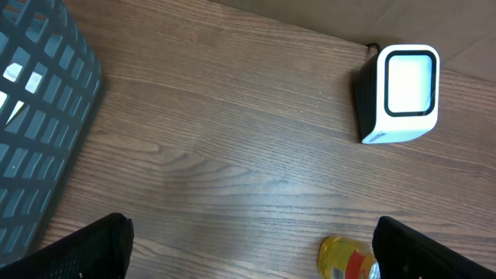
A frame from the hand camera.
gap fingertips the bottle	23.2 cm
